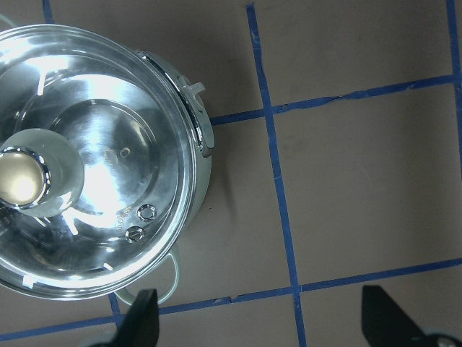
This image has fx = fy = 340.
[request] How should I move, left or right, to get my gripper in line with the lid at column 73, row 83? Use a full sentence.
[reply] To line up with the lid at column 73, row 83, the gripper must shift left.
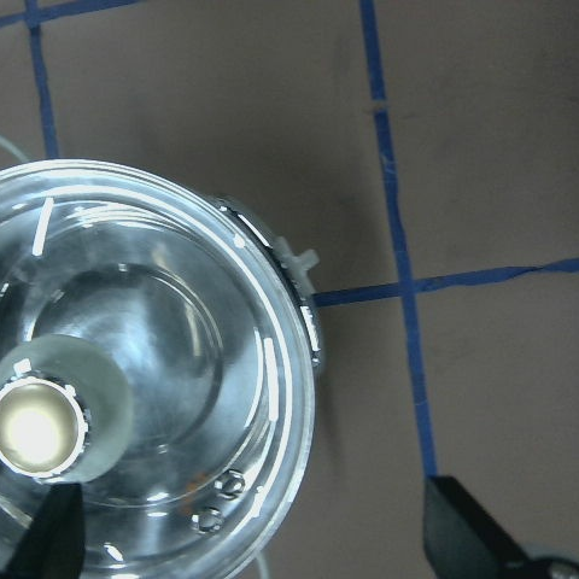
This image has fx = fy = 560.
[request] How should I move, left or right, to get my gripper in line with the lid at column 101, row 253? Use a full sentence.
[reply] To line up with the lid at column 101, row 253, the gripper must shift left.
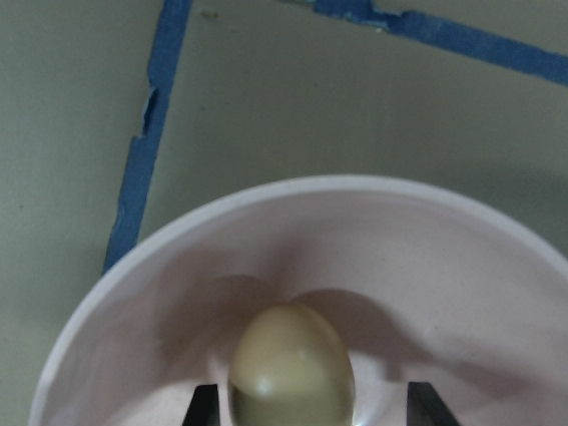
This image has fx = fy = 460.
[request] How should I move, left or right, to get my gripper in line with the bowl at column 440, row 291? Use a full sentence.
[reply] To line up with the bowl at column 440, row 291, the gripper must shift right.
